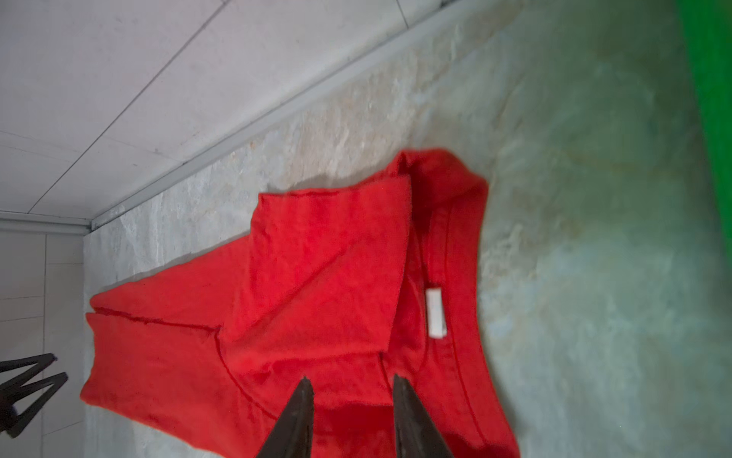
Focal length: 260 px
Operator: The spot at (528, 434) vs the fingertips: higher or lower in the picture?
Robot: In the picture, the spot at (528, 434) appears lower than the fingertips.
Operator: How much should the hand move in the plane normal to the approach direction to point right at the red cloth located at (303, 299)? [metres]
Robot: Move 0.037 m to the left and 0.039 m down.
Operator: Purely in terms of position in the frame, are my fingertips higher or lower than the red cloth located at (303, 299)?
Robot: In the frame, the fingertips appear lower than the red cloth located at (303, 299).
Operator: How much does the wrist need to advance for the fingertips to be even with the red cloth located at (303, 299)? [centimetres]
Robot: Around 9.9 cm forward.
